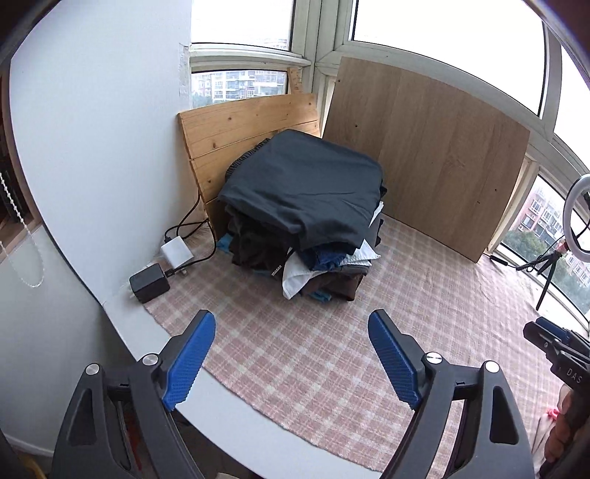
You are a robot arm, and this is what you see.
Q: What depth would a depth sensor at the camera report for the white charger at (176, 252)? Use mm. Roughly is fine. Answer in JSON.
A: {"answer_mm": 369}
Q: depth of the folded dark grey garment at (306, 181)
Use mm. Roughly is fine. Answer in JSON.
A: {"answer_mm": 352}
Q: When you look at this picture and think about how far things are from the camera, which would you say is nearer, the black adapter at (149, 283) or the surface at (127, 100)? Answer in JSON.
A: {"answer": "surface at (127, 100)"}
Q: Who is nearer to the camera, the surface at (360, 149) or the surface at (467, 321)? Answer in JSON.
A: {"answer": "surface at (467, 321)"}
Q: How far is the surface at (452, 338) from me, looking through this camera? Use mm. Roughly is fine. Answer in JSON.
A: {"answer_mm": 319}
Q: Looking at this photo, is the surface at (180, 147) or the surface at (294, 416) farther from where the picture was taken? Answer in JSON.
A: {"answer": "surface at (180, 147)"}
Q: Work out how far the surface at (444, 202) is from the camera's viewpoint. Use mm. Roughly is fine. Answer in JSON.
A: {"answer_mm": 472}
